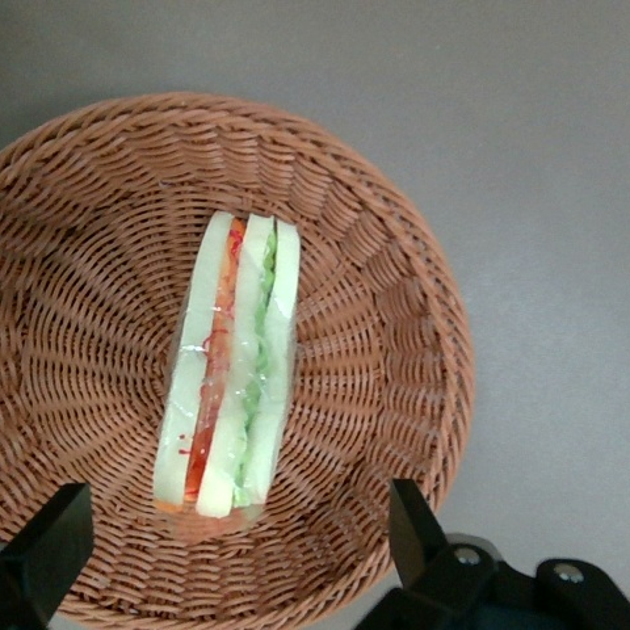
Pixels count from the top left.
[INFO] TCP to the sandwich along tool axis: 50 millimetres.
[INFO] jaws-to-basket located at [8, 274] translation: Left: 152 millimetres; up: 58 millimetres; forward: 122 millimetres.
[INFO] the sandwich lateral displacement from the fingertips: Left: 22 millimetres.
